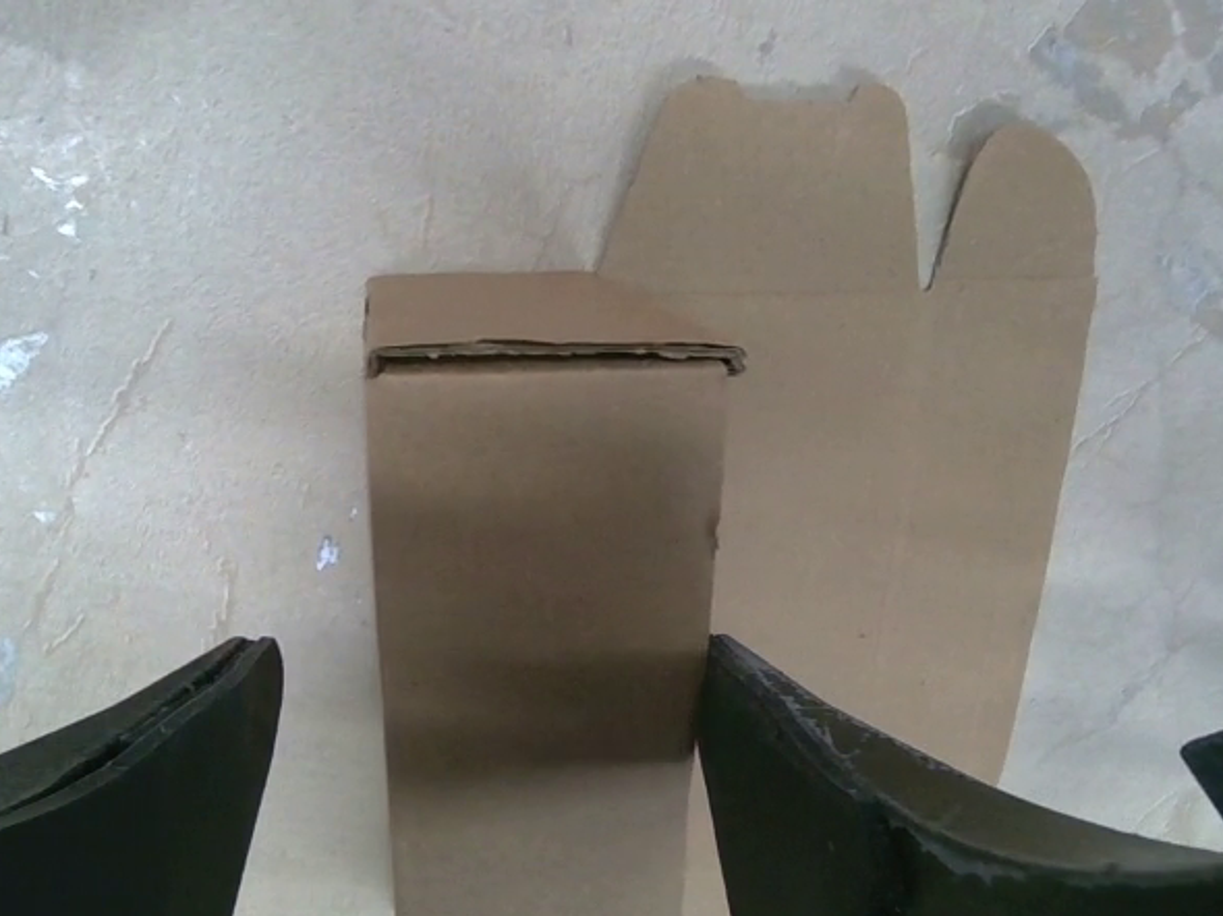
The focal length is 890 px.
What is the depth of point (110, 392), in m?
0.197
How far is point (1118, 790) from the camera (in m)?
0.301
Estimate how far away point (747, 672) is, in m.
0.122
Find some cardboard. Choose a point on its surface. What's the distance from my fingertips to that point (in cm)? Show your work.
Where the fingertips would meet: pixel (482, 657), depth ≈ 14.8 cm
Cardboard: pixel (544, 392), depth ≈ 11.7 cm
Ahead = object depth - fingertip depth = 11.7 - 14.8 = -3.1 cm
Right of the fingertips ≈ 1.0 cm
Down from the fingertips ≈ -4.0 cm
Total distance = √(ahead² + right² + down²) = √((-3.1)² + 1.0² + (-4.0)²) = 5.2 cm
